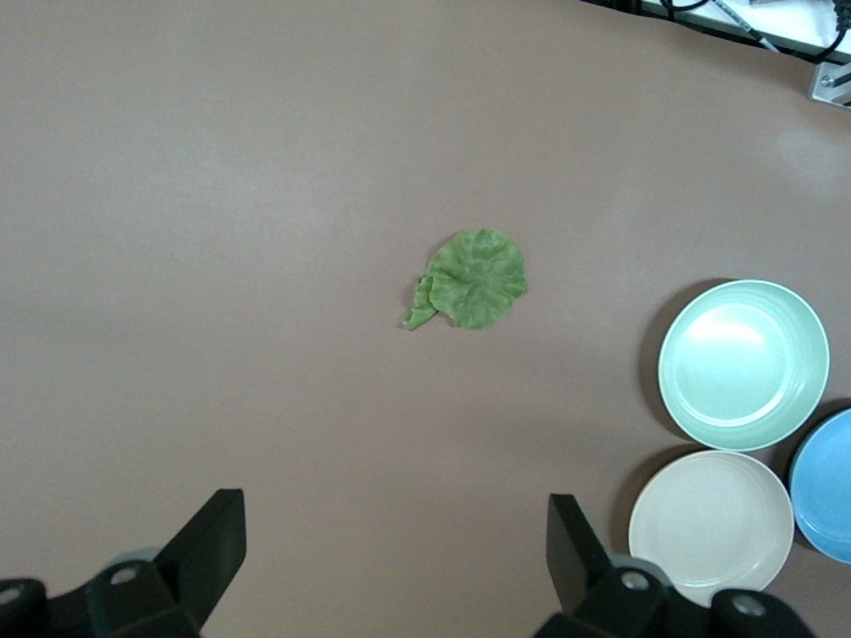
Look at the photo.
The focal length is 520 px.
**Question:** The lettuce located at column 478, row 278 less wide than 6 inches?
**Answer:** Yes

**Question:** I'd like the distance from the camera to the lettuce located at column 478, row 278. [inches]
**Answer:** 22.9

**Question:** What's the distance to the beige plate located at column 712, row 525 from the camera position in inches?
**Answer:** 24.3

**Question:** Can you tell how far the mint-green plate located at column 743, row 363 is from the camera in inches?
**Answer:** 23.6

